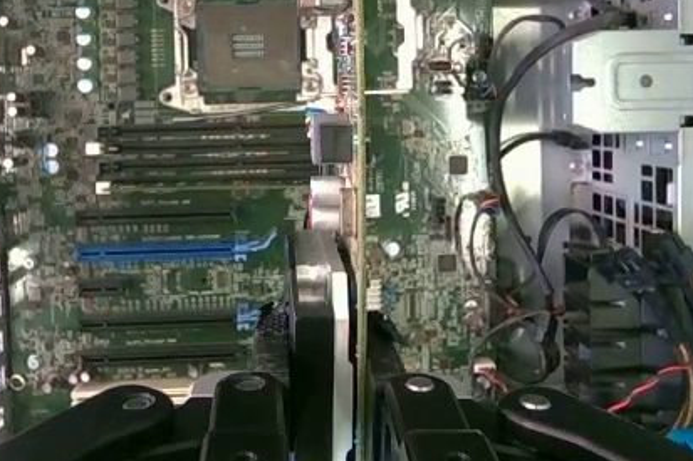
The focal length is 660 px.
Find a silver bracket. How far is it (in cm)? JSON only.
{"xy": [641, 81], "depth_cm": 30.9}
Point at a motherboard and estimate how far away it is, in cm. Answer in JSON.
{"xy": [168, 76], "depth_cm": 37.7}
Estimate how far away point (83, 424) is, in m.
0.092
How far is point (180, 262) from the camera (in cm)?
38.2
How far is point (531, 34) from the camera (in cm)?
39.7
